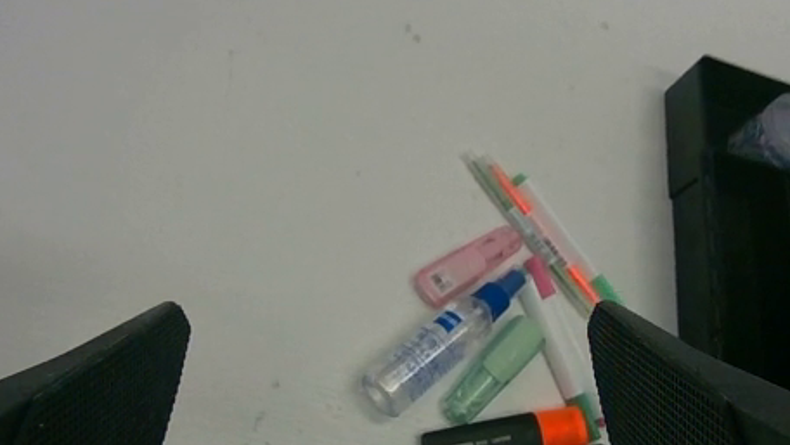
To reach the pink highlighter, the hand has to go right.
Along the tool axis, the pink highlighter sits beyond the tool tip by 0.197 m.
